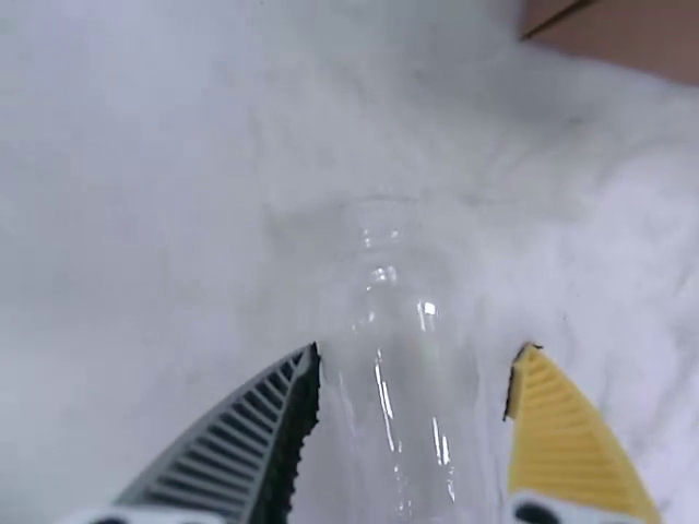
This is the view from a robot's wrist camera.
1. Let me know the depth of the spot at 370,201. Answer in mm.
145 millimeters
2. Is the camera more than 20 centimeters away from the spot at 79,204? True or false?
False
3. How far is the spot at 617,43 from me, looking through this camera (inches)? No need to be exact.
6 inches
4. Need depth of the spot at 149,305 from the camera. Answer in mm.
141 millimeters
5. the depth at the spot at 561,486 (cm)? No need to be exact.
9 centimeters
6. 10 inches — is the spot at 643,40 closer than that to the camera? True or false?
True
